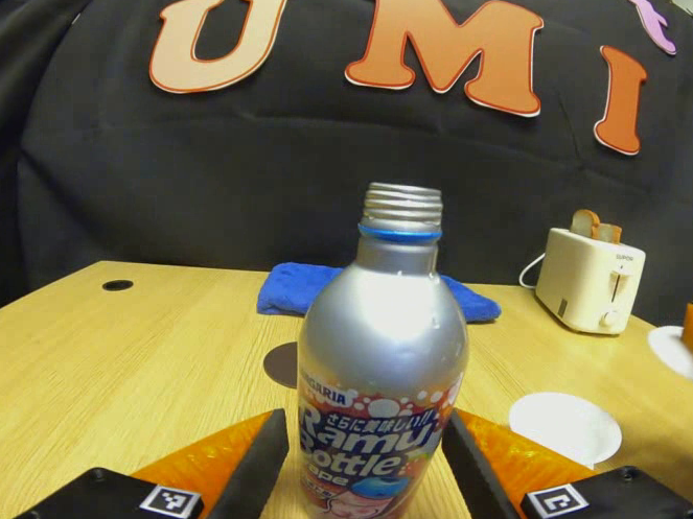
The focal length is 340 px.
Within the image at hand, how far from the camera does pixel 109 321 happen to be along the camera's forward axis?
31.6 centimetres

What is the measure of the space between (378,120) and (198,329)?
41.9 cm

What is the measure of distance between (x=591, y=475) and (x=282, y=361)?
0.865ft

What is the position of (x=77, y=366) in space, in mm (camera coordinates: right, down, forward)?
(-250, 106, 218)

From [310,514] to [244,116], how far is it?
548mm

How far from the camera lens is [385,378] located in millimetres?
86

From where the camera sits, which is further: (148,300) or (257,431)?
(148,300)

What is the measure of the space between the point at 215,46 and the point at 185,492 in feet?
2.093

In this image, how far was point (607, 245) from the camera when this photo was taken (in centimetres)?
37.8

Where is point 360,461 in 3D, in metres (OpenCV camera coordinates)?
(0.004, 0.078, 0.095)

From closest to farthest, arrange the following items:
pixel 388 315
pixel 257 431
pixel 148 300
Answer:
1. pixel 388 315
2. pixel 257 431
3. pixel 148 300

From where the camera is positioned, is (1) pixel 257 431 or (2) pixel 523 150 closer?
(1) pixel 257 431

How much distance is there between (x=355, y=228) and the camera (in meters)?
0.547

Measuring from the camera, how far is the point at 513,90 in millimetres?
463

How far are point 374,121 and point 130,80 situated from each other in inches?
18.42

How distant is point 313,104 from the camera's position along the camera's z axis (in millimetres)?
464

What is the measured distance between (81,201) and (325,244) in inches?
19.60

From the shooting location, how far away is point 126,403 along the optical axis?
0.629 ft

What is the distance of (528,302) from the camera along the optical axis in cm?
53.5

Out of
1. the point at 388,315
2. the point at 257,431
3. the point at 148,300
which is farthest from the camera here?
the point at 148,300

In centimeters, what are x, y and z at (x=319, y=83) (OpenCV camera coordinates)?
(-4.4, -31.1, 45.1)

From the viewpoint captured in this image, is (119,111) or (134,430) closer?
(134,430)

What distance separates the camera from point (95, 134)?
1.497ft
